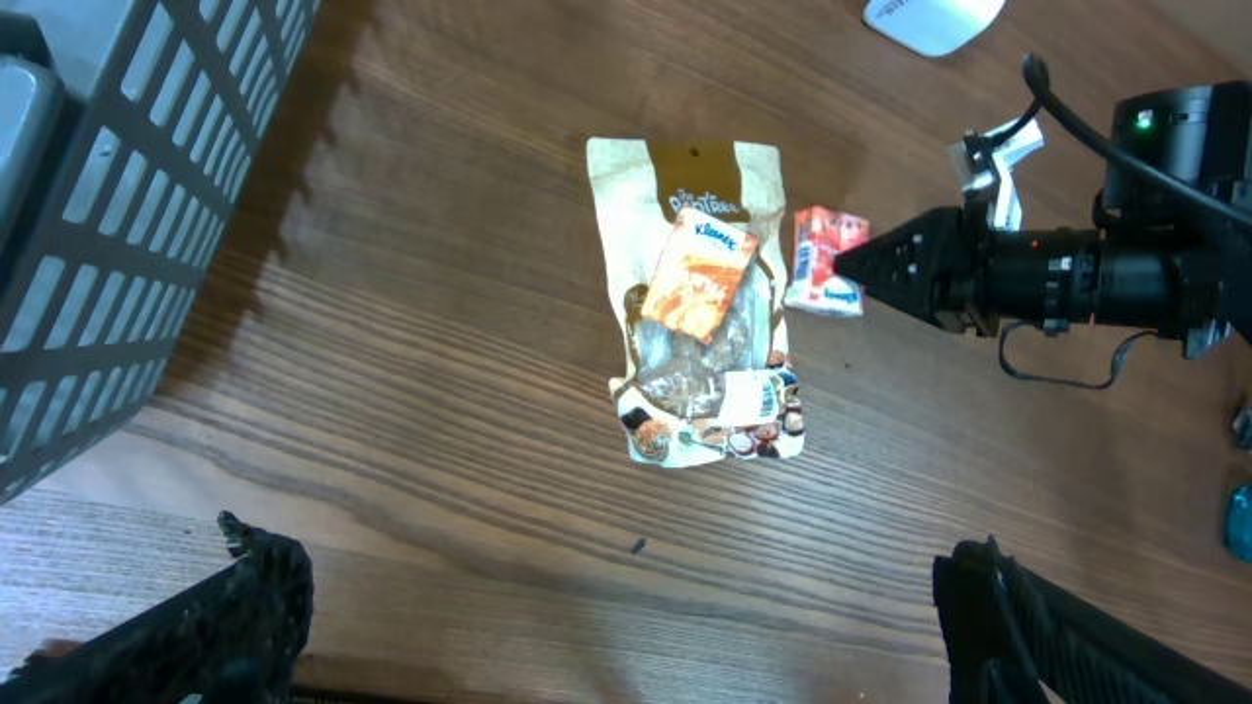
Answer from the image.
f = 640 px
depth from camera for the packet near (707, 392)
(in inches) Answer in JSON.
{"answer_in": 17.0}

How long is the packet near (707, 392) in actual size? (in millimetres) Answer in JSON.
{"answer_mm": 221}

